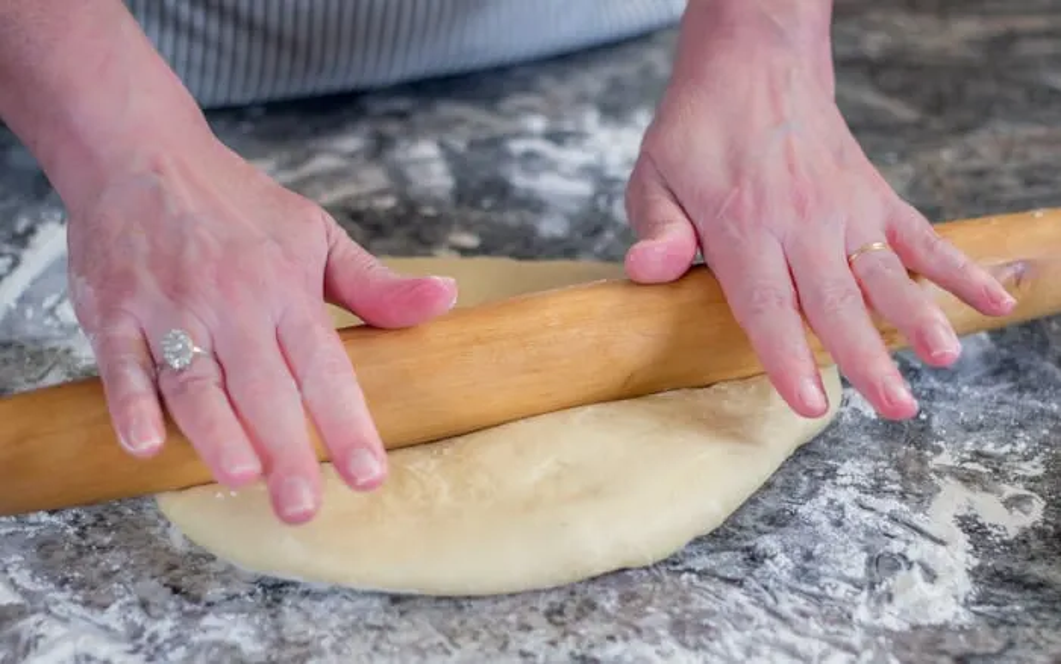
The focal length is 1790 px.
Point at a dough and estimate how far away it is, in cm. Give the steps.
Location: (522, 484)
Edge pixels: (200, 544), (831, 417)
Size in the image = sqrt((831 - 200)**2 + (544 - 417)**2) = 644 px
Actual size ~ 24.0 cm
Depth = focal length * actual size / size in the image = 1790 * 24.0 / 644 = 66.7 cm
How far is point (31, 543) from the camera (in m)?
0.67
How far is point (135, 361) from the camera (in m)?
0.62
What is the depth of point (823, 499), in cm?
69.0
